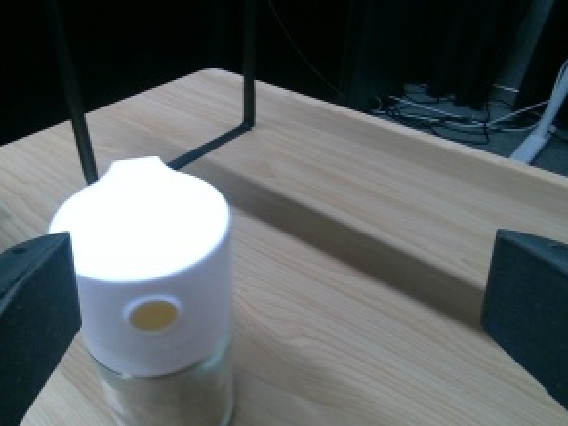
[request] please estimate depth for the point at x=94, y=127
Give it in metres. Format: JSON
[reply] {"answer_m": 0.42}
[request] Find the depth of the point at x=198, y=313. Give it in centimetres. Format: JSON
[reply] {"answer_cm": 12}
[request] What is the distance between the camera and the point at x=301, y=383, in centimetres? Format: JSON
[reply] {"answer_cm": 21}
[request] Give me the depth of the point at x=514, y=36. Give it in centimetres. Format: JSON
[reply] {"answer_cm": 186}
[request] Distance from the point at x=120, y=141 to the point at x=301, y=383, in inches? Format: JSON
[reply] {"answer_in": 12}
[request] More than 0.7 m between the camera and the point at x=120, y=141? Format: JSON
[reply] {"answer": false}
